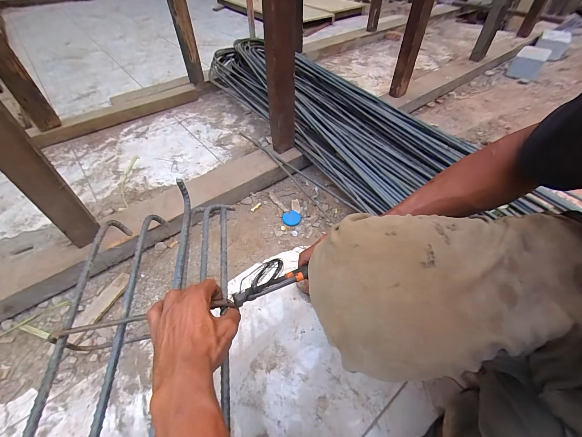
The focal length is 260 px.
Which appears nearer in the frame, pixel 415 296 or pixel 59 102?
pixel 415 296

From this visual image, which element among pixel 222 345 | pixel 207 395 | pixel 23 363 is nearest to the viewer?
pixel 207 395

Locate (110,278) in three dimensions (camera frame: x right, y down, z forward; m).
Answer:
(-0.447, 0.150, 0.656)

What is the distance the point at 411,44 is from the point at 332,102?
1.181ft

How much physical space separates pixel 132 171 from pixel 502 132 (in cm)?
143.2

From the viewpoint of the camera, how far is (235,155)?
0.962 metres

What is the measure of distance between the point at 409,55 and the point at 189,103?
3.006 feet

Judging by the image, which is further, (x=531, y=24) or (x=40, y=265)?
(x=531, y=24)

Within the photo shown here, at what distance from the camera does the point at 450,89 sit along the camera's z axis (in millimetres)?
1276

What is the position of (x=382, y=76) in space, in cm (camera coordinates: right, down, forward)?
(48.4, -75.0, 140.1)

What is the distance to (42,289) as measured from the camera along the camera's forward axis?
23.15 inches

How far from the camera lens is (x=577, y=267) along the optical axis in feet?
0.699

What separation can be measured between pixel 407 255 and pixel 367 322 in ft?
0.158

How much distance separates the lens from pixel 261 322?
57.9cm

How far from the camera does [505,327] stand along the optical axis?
174mm

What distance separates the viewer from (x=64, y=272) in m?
0.597

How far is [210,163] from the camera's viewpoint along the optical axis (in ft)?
3.078

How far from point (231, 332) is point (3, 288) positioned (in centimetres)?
59.2

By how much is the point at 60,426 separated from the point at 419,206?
2.352 feet

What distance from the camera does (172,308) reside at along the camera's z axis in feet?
1.054

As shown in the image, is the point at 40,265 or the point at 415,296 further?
the point at 40,265

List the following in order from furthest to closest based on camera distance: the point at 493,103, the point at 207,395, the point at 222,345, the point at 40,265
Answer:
the point at 493,103
the point at 40,265
the point at 222,345
the point at 207,395

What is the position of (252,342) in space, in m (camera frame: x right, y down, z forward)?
(-0.082, 0.260, 0.555)
